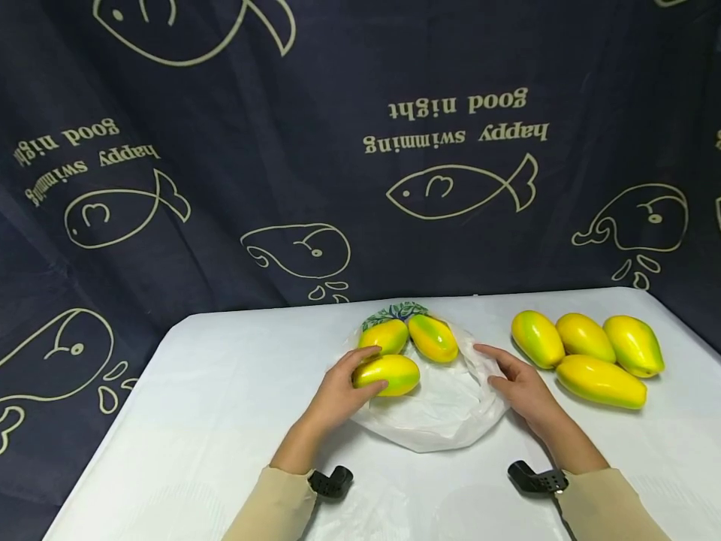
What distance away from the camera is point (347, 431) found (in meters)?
0.52

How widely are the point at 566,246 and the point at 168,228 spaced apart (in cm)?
74.6

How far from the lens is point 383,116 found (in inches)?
18.99

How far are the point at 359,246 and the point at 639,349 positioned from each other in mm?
482

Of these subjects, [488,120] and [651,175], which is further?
[651,175]

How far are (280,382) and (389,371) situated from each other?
7.65 inches

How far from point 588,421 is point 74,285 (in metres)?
0.78

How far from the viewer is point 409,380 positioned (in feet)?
1.82

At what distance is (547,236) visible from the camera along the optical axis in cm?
63.6

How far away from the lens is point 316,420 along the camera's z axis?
44.6 centimetres

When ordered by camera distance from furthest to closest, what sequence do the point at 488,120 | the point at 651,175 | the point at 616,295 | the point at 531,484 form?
the point at 616,295 → the point at 651,175 → the point at 488,120 → the point at 531,484

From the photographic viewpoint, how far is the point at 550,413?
1.493 ft

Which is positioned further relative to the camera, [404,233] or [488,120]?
[404,233]

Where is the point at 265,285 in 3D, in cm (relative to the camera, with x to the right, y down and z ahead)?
(-19.8, 3.4, 73.0)

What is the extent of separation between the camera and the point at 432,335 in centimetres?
60.5

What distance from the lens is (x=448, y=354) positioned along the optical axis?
1.914 ft

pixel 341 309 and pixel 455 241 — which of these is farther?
pixel 341 309

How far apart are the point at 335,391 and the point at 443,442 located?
168 millimetres

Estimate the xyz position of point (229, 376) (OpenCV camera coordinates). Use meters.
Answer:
(-0.233, 0.210, 0.619)

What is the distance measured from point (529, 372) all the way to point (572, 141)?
0.37 m

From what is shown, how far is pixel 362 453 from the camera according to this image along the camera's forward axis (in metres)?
0.49

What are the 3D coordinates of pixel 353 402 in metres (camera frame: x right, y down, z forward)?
(-0.010, 0.195, 0.466)

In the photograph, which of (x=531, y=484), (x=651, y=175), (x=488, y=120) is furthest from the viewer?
(x=651, y=175)
